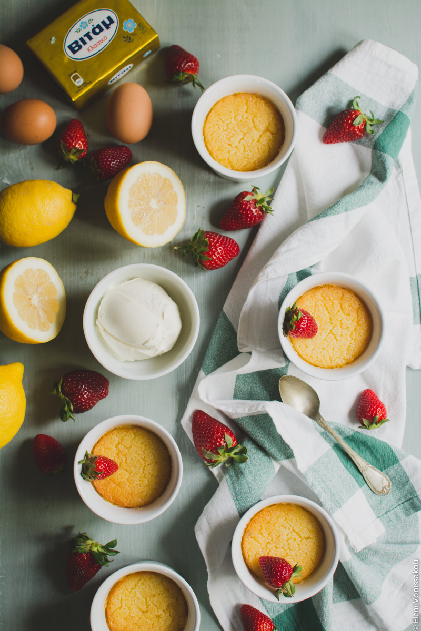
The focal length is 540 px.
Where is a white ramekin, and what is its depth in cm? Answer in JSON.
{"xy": [178, 298], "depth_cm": 47.6}
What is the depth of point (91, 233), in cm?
50.6
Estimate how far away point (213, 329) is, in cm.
51.1
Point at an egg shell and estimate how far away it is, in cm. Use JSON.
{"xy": [129, 113], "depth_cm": 47.1}
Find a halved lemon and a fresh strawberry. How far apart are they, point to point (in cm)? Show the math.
Halved lemon: pixel (146, 204), depth: about 46.1 cm
Fresh strawberry: pixel (210, 249), depth: about 48.4 cm
Difference across the image: about 6.5 cm
Depth difference = 48.4 - 46.1 = 2.3 cm
Distance = sqrt(difference across the image^2 + depth difference^2) = sqrt(6.5^2 + 2.3^2) = 6.9 cm
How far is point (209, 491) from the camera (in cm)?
50.8
